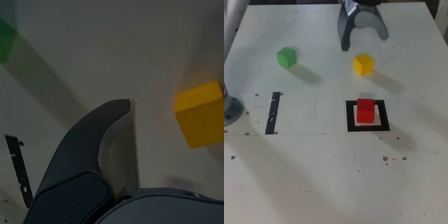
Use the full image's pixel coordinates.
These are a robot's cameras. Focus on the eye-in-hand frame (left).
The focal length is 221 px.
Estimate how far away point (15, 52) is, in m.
0.234
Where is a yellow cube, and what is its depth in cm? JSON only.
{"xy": [203, 113], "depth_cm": 17.7}
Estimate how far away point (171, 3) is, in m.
0.178
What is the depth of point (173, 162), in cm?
25.6
